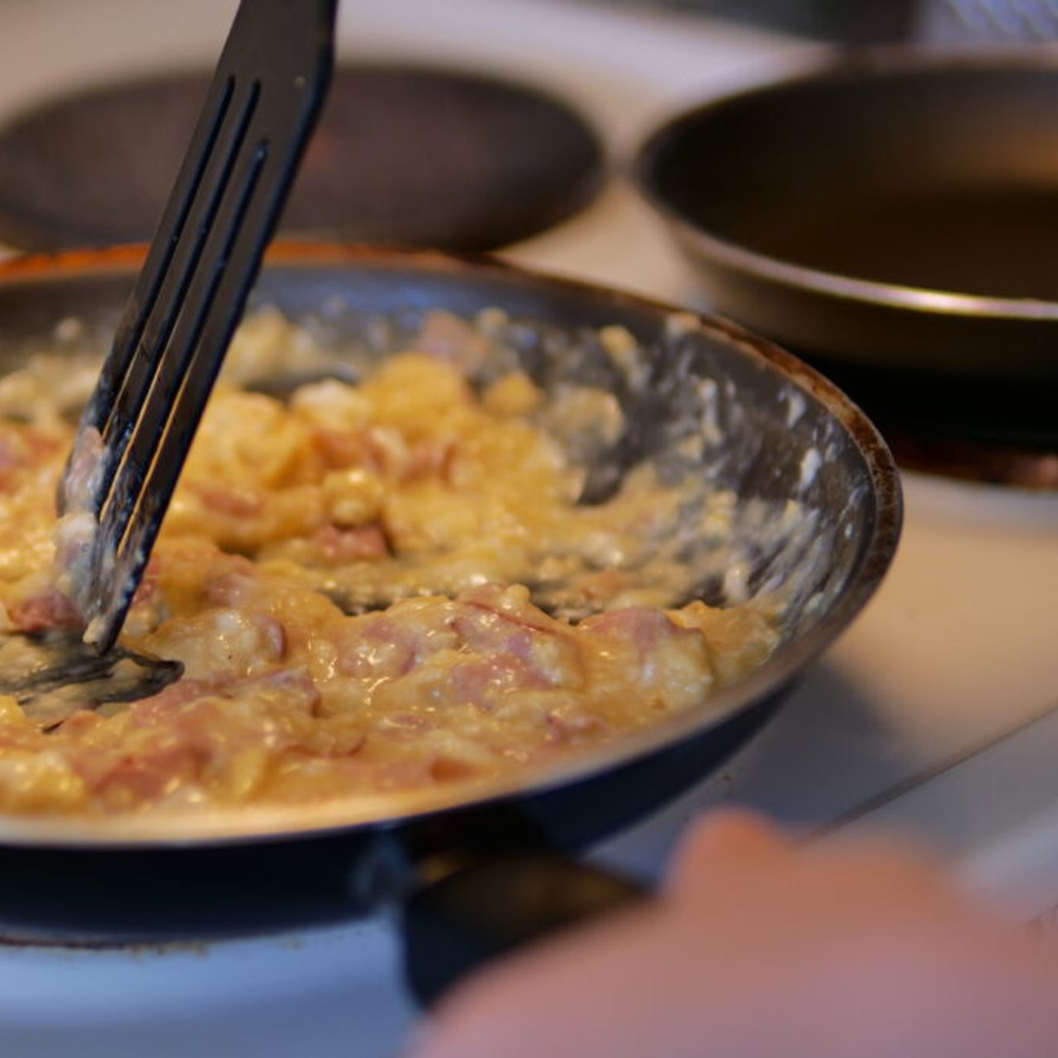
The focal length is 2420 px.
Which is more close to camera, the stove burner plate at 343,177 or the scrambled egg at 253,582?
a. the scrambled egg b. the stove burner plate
a

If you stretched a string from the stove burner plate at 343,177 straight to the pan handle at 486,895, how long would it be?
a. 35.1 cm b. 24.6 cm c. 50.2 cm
a

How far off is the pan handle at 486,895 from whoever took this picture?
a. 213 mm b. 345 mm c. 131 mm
b

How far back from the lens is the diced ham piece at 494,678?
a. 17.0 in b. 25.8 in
a

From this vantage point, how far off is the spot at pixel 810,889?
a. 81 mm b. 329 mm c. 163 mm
b

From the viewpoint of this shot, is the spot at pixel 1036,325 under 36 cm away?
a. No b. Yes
a

